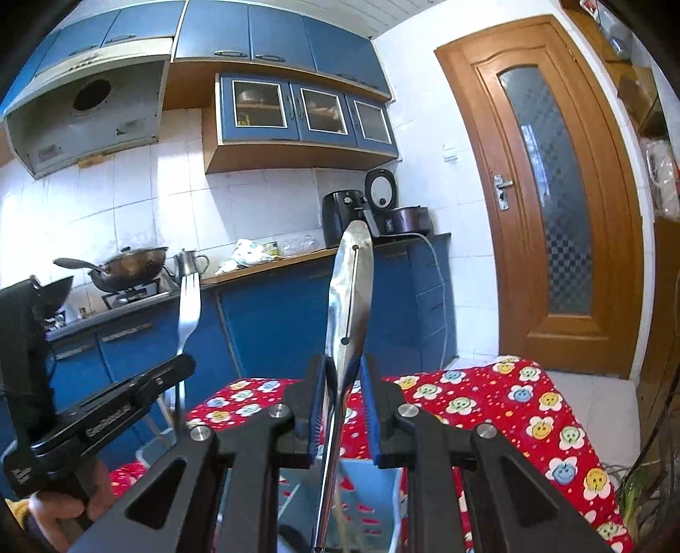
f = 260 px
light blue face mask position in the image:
Not in view
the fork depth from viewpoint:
0.209 meters
